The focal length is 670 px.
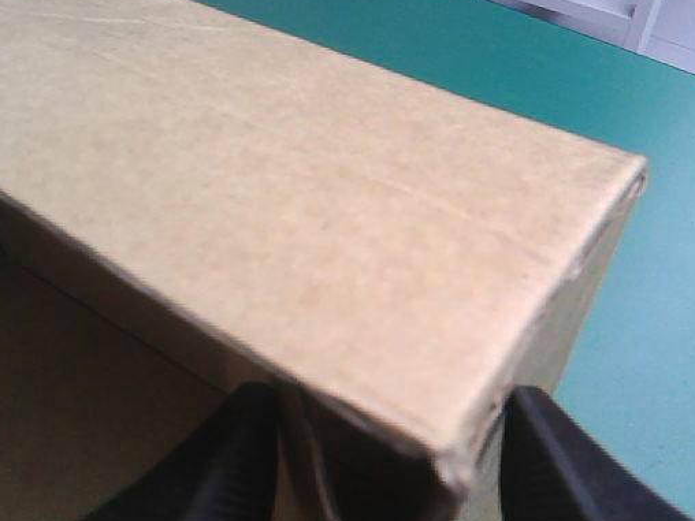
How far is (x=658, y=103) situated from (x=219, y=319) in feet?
1.47

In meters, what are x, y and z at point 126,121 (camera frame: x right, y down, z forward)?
(-0.048, -0.030, 0.149)

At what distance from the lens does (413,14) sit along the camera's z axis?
1.869 ft

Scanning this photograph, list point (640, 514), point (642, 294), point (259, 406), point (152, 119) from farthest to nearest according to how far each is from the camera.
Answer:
point (642, 294) → point (152, 119) → point (259, 406) → point (640, 514)

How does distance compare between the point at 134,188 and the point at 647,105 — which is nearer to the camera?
the point at 134,188

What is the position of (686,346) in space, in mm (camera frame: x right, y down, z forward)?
(164, 42, 322)

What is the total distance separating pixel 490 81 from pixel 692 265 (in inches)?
8.32

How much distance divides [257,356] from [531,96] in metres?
0.43

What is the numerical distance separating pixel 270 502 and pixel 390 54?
17.98 inches

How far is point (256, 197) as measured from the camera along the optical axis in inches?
5.08

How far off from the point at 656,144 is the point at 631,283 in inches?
5.11

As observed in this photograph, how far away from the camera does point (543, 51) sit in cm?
52.3

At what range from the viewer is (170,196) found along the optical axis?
0.13 meters

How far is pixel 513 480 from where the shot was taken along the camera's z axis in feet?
0.36

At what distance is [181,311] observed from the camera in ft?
0.34

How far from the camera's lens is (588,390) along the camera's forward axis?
0.31 metres

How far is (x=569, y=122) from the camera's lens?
454 millimetres

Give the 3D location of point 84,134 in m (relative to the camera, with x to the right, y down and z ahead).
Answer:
(-0.054, -0.026, 0.143)

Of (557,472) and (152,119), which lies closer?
(557,472)

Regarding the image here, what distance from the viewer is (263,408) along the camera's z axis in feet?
0.36

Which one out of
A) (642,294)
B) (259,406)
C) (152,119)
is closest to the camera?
(259,406)

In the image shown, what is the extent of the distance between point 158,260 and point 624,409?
0.830 feet
